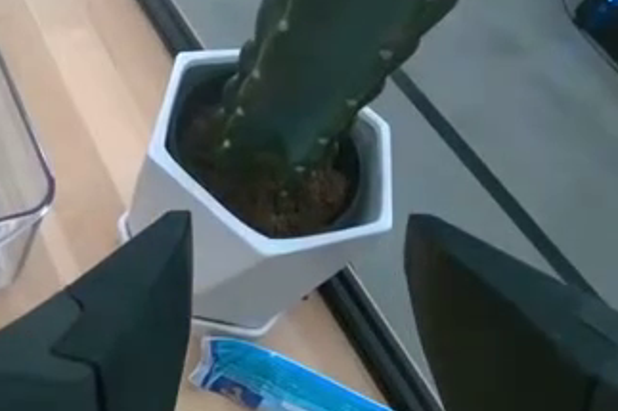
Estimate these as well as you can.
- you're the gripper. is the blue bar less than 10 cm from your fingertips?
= No
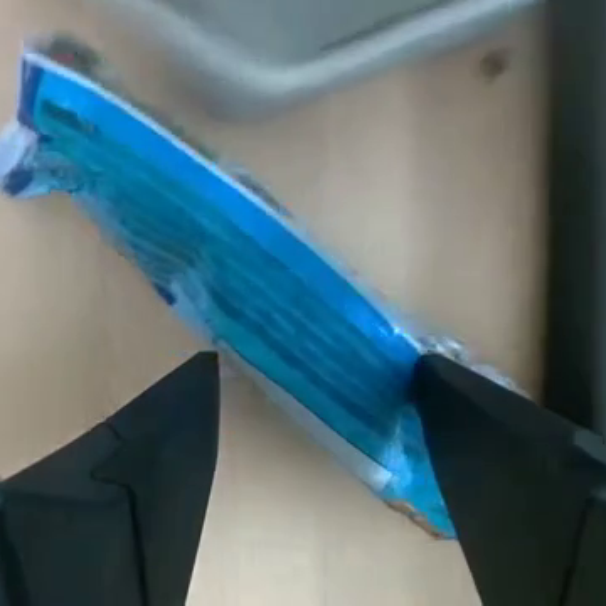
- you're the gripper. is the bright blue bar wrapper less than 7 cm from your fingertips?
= Yes
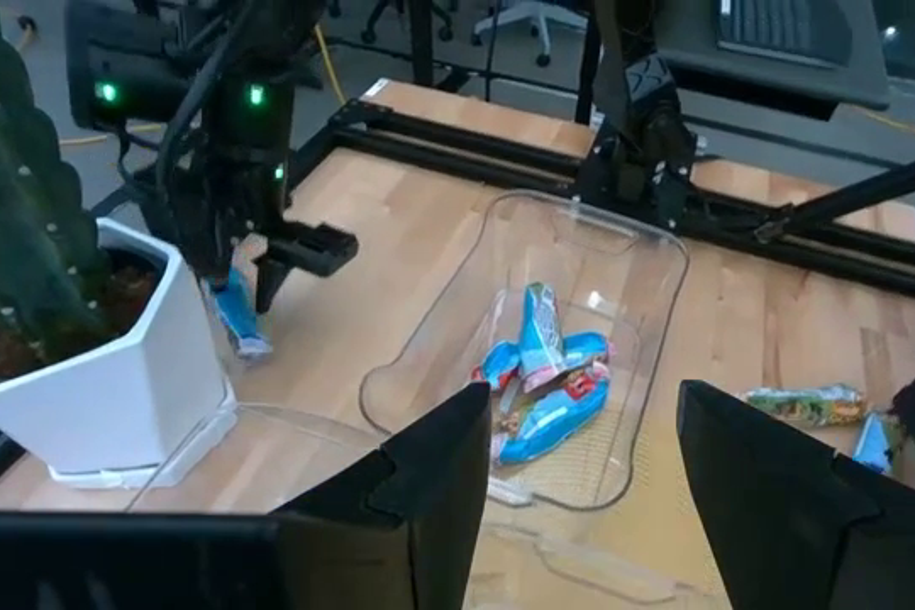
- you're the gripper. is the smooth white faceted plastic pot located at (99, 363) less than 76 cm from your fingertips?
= Yes
